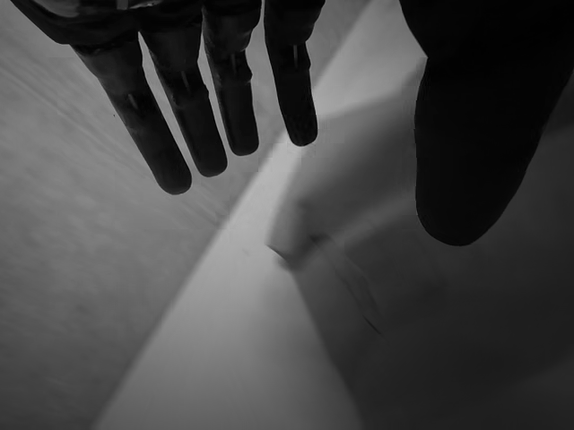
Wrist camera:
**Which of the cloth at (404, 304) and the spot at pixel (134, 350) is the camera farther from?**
spot at pixel (134, 350)

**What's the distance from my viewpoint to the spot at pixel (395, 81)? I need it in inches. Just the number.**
15.3

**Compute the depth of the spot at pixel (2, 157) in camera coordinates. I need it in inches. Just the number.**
16.8

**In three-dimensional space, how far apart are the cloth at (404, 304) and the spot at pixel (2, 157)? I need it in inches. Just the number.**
19.3

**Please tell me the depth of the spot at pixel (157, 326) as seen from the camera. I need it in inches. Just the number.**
19.8

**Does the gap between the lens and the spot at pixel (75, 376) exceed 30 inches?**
Nope.

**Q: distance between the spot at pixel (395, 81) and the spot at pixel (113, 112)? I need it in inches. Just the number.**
15.2

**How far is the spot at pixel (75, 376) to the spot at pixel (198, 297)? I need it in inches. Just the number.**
7.3

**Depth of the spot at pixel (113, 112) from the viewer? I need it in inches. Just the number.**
19.7

